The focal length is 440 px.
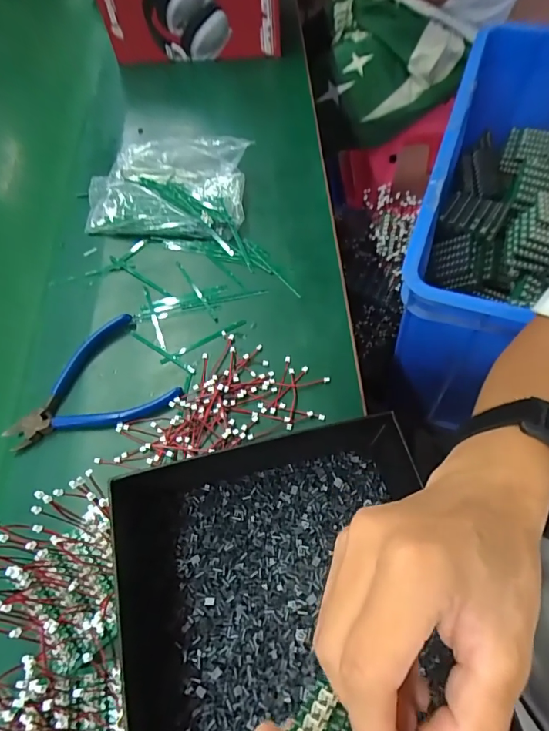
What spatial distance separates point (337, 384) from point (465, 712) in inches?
10.36

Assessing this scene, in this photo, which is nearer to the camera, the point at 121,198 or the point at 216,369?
the point at 216,369

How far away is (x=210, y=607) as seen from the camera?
10.64 inches

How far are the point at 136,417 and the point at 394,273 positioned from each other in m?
0.530

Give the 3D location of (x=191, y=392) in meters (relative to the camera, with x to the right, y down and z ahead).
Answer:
(-0.073, 0.024, 0.393)

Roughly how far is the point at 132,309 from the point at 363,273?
0.409m

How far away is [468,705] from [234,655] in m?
0.150

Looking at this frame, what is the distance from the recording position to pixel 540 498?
7.61 inches

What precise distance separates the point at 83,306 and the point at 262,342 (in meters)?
0.188

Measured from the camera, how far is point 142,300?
450mm

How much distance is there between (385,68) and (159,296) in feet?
2.825

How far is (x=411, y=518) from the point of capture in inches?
6.52

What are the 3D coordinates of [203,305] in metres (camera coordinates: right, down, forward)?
(-0.070, -0.059, 0.441)

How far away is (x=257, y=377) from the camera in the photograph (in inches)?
15.60

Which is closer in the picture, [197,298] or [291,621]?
[291,621]

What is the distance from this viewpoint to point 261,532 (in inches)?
11.52

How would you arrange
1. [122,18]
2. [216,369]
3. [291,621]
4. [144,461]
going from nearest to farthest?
[291,621], [144,461], [216,369], [122,18]

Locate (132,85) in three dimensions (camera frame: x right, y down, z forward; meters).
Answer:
(-0.207, -0.407, 0.662)

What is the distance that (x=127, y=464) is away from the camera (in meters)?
0.367

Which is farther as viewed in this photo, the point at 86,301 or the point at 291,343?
the point at 86,301

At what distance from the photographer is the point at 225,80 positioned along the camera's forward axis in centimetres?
67.2

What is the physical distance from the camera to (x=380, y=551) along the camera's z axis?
0.158 meters

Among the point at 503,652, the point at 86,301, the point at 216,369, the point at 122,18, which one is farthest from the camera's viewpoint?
the point at 122,18
